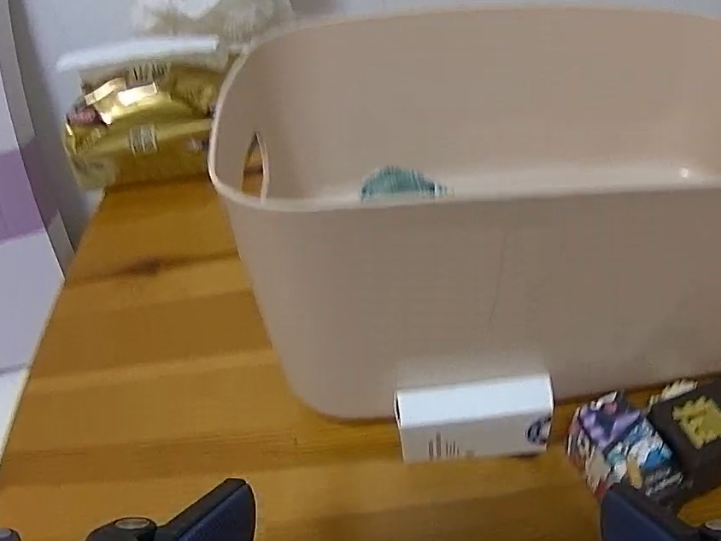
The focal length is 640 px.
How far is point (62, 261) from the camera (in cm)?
56.8
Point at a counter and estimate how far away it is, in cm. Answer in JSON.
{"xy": [159, 349], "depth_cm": 30.0}
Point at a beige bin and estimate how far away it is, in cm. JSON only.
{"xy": [565, 293], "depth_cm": 20.6}
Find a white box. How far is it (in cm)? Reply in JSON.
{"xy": [471, 417], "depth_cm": 22.9}
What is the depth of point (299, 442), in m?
0.259
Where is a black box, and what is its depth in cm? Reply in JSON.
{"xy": [711, 434], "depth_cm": 21.5}
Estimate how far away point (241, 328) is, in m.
0.308
